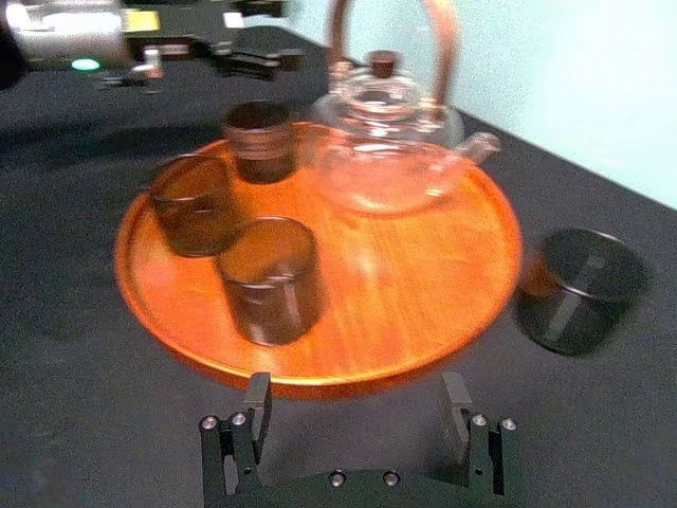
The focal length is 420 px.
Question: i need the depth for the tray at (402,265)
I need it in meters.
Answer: 0.335

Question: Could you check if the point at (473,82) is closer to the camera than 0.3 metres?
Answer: no

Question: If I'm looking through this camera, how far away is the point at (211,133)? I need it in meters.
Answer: 0.513

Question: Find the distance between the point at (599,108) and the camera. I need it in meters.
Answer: 0.415

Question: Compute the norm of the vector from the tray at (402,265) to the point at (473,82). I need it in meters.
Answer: 0.320

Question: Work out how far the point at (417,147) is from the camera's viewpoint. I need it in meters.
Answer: 0.340

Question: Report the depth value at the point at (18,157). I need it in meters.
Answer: 0.476

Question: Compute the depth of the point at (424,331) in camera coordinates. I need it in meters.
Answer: 0.286

